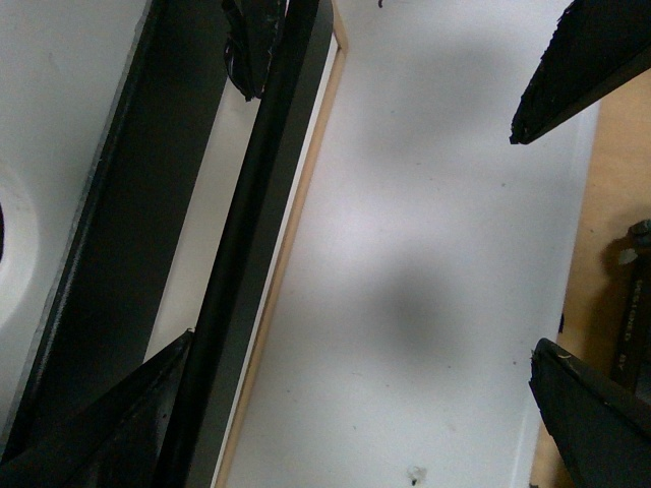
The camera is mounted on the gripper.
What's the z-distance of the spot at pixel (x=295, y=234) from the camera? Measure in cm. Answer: Around 26.0 cm.
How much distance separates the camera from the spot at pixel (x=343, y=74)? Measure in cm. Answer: The depth is 26.8 cm.
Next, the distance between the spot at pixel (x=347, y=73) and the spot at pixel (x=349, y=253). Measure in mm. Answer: About 120 mm, straight-line.
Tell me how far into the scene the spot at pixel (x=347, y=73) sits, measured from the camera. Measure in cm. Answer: It's about 26.7 cm away.
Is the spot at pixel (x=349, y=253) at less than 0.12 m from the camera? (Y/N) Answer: N
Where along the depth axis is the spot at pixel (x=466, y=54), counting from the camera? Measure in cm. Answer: Roughly 24.8 cm from the viewpoint.
